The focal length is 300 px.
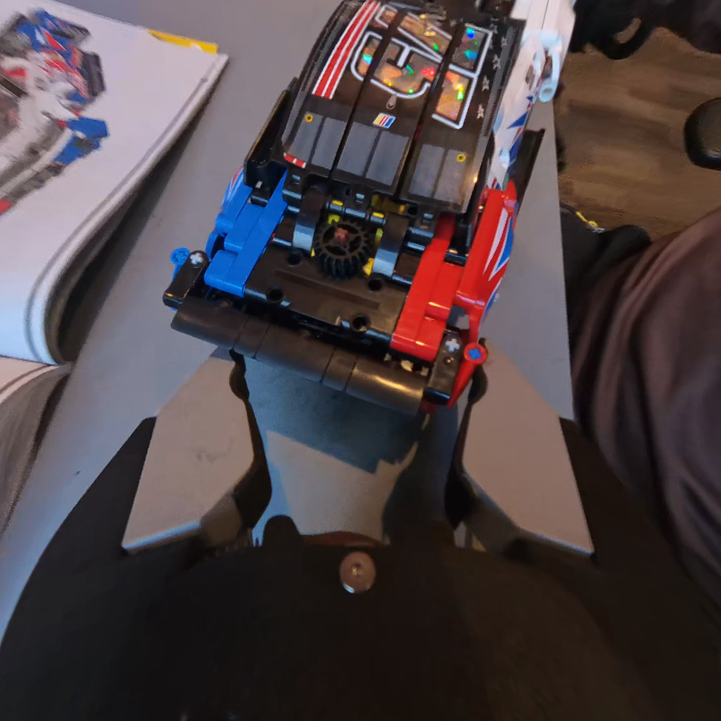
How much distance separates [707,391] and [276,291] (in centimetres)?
26.3

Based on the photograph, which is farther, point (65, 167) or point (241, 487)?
point (65, 167)

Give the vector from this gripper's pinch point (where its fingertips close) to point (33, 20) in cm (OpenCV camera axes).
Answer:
(-23.6, -23.1, 6.7)

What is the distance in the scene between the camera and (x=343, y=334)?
0.108 m

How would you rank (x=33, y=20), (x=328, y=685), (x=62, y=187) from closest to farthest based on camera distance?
(x=328, y=685) → (x=62, y=187) → (x=33, y=20)

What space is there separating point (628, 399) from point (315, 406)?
22.6 cm

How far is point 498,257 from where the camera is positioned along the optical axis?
0.377 feet

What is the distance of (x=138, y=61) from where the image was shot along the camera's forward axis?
219 millimetres

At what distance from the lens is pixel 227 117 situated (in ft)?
0.715

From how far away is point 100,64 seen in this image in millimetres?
215

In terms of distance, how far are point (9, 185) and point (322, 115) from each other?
20.1 cm

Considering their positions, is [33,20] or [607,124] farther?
[607,124]

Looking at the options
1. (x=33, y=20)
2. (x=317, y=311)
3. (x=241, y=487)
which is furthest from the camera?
(x=33, y=20)

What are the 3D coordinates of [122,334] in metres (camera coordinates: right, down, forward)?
(-0.134, -0.015, 0.171)

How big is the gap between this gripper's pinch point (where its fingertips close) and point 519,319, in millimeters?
115

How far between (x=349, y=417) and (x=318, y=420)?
0.056ft

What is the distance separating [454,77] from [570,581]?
154 millimetres

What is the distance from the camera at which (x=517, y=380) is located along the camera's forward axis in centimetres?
9.9

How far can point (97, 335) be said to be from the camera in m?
0.169

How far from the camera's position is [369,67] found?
11.2cm

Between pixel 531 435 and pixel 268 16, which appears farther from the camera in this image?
pixel 268 16

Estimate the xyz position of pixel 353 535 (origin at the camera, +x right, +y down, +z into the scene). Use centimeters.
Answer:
(-0.4, 9.0, 15.6)

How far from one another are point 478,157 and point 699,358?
210 millimetres

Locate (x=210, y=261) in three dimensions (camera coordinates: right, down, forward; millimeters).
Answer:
(-57, -38, 116)

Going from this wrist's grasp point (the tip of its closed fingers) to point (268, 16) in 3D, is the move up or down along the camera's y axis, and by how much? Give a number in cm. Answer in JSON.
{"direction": "up", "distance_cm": 26.8}

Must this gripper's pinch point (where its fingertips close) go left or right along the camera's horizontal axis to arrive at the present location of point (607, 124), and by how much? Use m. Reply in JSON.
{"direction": "right", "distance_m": 1.023}

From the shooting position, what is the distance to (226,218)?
4.55 inches
